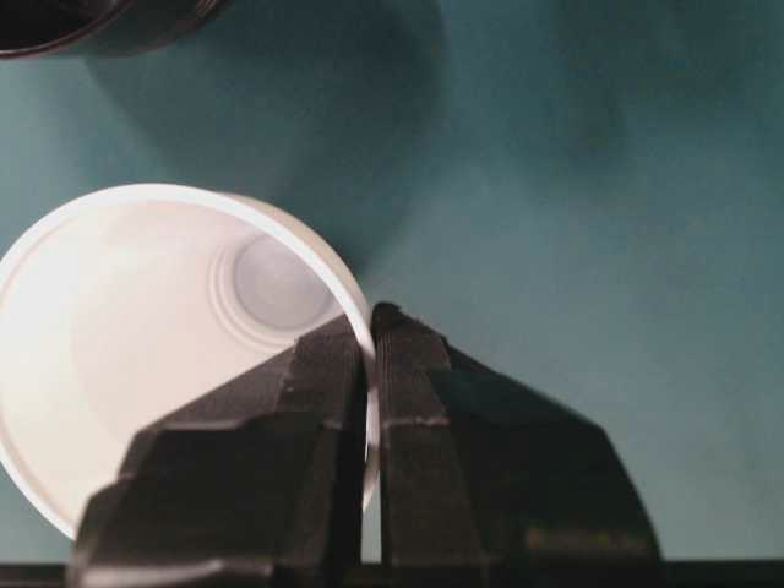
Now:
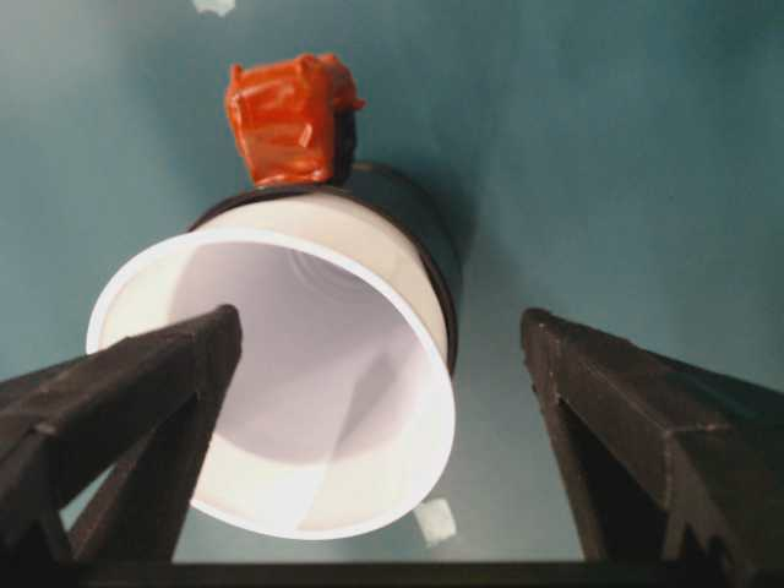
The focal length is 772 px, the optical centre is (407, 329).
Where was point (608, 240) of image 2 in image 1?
out of view
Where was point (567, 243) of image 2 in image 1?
out of view
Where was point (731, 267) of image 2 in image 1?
out of view
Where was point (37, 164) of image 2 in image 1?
out of view
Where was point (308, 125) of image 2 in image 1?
out of view
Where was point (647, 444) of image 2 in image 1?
on the gripper
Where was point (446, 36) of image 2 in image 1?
out of view
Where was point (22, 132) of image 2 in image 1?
out of view
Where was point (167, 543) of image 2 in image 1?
on the gripper
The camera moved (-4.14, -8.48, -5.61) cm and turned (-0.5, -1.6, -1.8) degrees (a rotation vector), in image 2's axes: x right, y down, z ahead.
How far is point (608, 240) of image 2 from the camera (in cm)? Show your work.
Same point in image 1: out of view, so can't triangulate
Depth ≈ 23.0 cm
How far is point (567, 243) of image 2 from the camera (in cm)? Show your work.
Same point in image 1: out of view, so can't triangulate
Depth ≈ 23.1 cm
